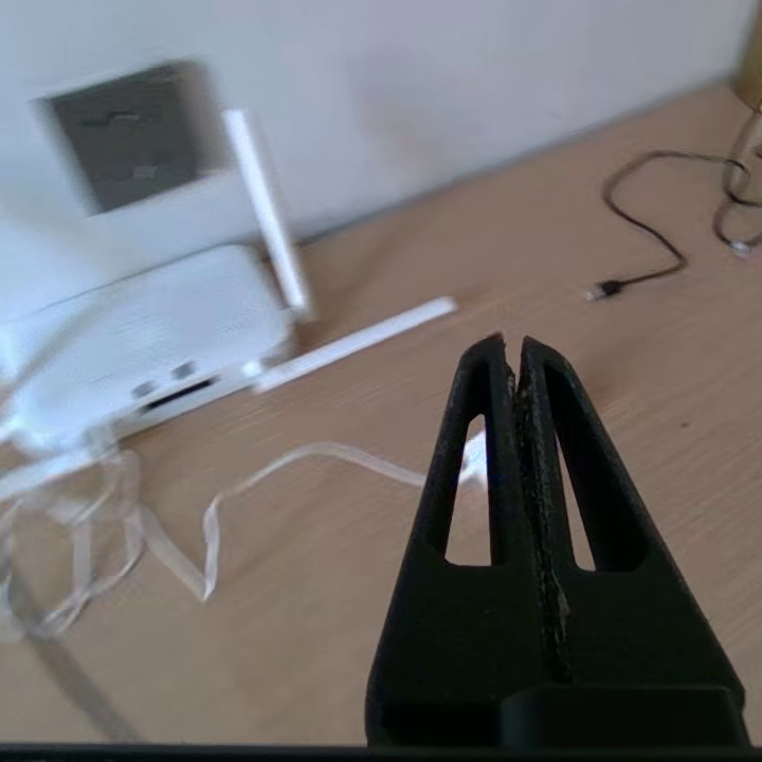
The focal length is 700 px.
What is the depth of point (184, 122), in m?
0.483
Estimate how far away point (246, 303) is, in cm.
53.4
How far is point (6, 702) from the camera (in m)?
0.403
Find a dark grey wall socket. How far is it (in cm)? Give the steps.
Pixel: (120, 118)
Opposite edges: (72, 156), (189, 122)
Apparent size = sqrt((189 - 72)**2 + (156 - 122)**2) = 122 px
Actual size ~ 7.8 cm
Distance from the camera = focal length * actual size / apparent size = 700 * 7.8 / 122 = 44.8 cm
